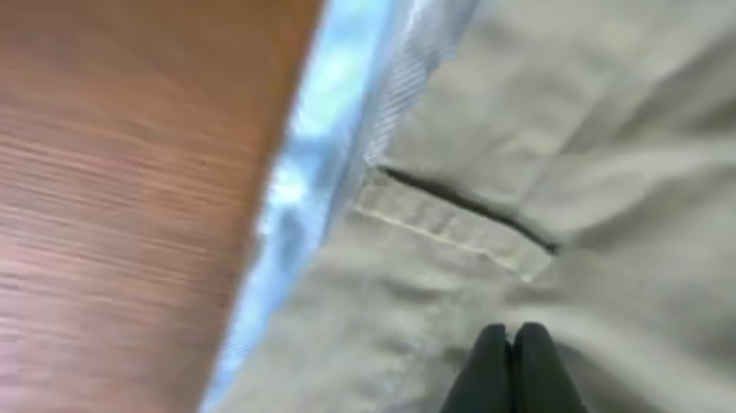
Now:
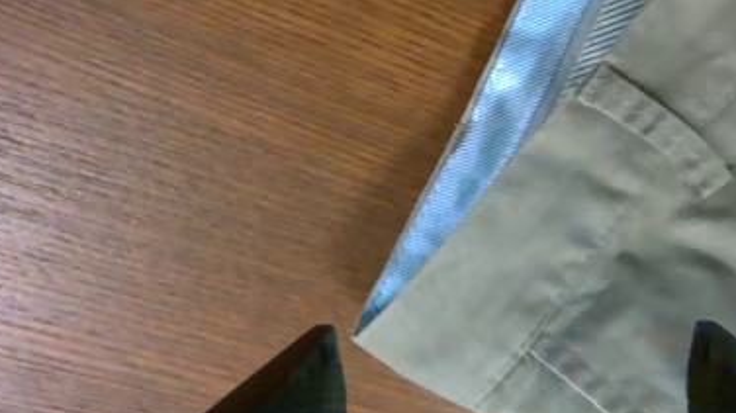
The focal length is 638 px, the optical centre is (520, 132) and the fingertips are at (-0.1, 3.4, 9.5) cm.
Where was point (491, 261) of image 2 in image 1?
[290, 386]
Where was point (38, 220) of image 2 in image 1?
out of view
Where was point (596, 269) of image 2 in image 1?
[416, 373]
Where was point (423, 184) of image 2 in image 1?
[227, 303]
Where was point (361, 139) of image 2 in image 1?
[156, 264]
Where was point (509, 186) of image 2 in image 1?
[298, 307]
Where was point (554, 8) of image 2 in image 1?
[333, 108]
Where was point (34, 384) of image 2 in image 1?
out of view
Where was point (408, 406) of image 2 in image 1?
out of view
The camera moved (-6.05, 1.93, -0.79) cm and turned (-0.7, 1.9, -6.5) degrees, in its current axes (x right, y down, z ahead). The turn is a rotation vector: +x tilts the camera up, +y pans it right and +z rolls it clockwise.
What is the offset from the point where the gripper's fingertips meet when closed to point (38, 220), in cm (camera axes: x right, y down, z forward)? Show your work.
In image 1: out of view, so can't triangulate
Depth ≈ 16.1 cm
Right of the camera = (x − centre x) × depth / focal length = (38 − 520) × 16.1 / 638 = -12.2 cm
Down from the camera = (y − centre y) × depth / focal length = (220 − 132) × 16.1 / 638 = 2.2 cm
From the fingertips = (right, down, depth) − fingertips = (-12.2, 2.2, 16.1) − (-0.1, 3.4, 9.5) = (-12.1, -1.2, 6.6) cm
Between the fingers? no
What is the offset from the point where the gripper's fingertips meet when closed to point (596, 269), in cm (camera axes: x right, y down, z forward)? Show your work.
In image 1: (416, 373)
Lens distortion: small
With the camera's turn undone = (416, 373) rotated by (0.7, -1.9, 6.5) degrees = (368, 351)
Shift in x = 368 − 596 = -228 px
Pixels from centre = 368 − 520 = -152 px
Depth = (focal length × move right − pixels from centre × move ahead) / shift = (638 × (-6.05) − (-152) × (-0.79)) / (-228) = (-3859.9 − 120.08) / (-228) = -3979.98 / (-228) = 17.5 cm
Right of the camera = (x − centre x) × depth / focal length = (596 − 520) × 17.5 / 638 = 2.1 cm
Down from the camera = (y − centre y) × depth / focal length = (269 − 132) × 17.5 / 638 = 3.8 cm
From the fingertips = (right, down, depth) − fingertips = (2.1, 3.8, 17.5) − (-0.1, 3.4, 9.5) = (2.2, 0.4, 8.0) cm
Between the fingers? no
